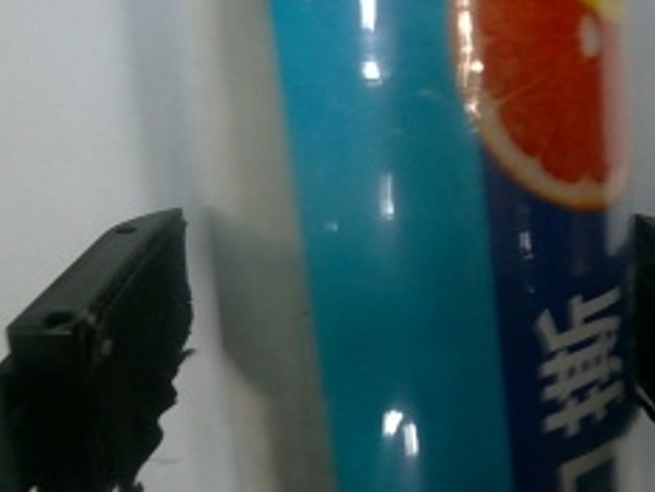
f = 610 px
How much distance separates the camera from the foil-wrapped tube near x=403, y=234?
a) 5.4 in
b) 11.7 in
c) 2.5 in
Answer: c) 2.5 in
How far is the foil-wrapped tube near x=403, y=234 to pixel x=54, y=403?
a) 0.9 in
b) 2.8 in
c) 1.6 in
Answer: c) 1.6 in
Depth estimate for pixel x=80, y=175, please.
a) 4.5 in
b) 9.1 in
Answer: a) 4.5 in
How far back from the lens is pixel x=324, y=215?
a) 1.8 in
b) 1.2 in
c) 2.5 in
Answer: c) 2.5 in
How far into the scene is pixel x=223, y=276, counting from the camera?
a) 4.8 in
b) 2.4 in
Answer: a) 4.8 in
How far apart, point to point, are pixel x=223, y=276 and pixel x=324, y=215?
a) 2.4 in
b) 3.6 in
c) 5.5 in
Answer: a) 2.4 in
